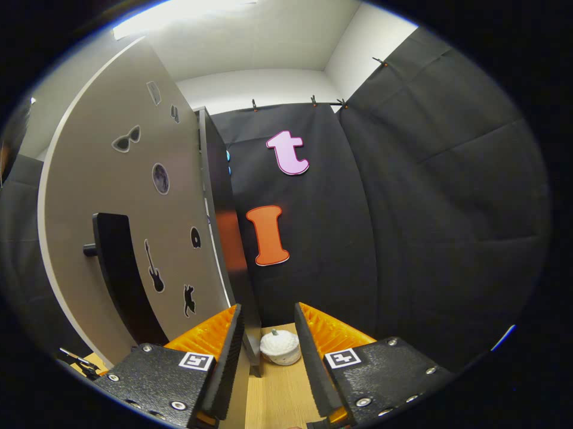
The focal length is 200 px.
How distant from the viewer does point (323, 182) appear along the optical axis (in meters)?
1.093

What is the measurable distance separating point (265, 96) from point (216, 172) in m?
1.337

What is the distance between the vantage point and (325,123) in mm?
1196

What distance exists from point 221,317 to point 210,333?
0.085 ft

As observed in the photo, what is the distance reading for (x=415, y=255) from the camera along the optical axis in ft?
2.683

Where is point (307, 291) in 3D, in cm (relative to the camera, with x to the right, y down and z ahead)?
(12.5, 47.5, 97.0)

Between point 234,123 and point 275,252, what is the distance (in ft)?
3.067

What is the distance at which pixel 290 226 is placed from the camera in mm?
1011

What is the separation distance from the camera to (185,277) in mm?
237

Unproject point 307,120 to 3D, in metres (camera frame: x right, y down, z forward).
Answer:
(0.163, -0.734, 1.172)

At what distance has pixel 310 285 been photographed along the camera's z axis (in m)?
0.978

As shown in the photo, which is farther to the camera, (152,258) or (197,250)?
(197,250)

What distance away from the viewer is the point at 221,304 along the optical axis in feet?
1.146

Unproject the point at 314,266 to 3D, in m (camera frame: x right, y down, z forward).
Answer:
(0.159, 0.316, 0.999)

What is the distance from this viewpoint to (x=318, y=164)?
3.643ft

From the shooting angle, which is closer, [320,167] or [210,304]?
[210,304]

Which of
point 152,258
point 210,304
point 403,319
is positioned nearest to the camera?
point 152,258

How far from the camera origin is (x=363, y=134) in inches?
44.25

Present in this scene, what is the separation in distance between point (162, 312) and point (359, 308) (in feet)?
3.806

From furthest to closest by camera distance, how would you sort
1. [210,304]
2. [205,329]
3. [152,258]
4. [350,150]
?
[350,150], [210,304], [152,258], [205,329]

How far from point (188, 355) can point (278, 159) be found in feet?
3.604

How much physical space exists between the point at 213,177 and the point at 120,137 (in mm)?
356

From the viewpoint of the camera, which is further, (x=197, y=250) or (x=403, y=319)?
(x=403, y=319)
